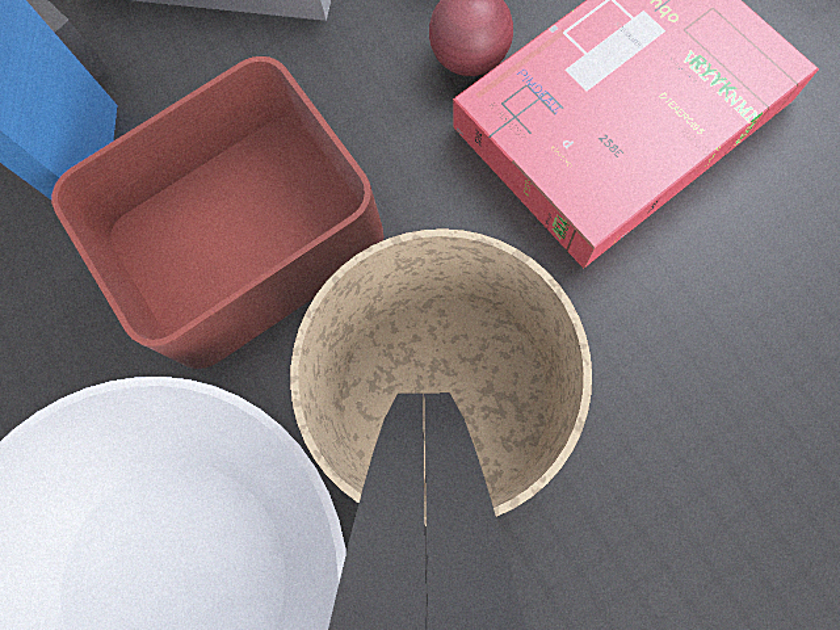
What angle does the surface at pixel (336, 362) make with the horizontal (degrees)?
83 degrees.
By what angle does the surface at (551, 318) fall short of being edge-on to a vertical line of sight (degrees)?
3 degrees.
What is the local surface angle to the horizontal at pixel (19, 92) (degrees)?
90 degrees.
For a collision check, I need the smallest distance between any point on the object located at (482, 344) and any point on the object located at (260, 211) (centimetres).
2 cm.
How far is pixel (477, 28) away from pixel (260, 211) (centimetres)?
13 cm.
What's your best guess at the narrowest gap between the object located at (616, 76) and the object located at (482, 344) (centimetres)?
4 cm.
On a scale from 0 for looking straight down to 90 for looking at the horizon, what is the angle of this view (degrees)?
15 degrees.
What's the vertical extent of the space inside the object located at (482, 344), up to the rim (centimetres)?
6 cm.
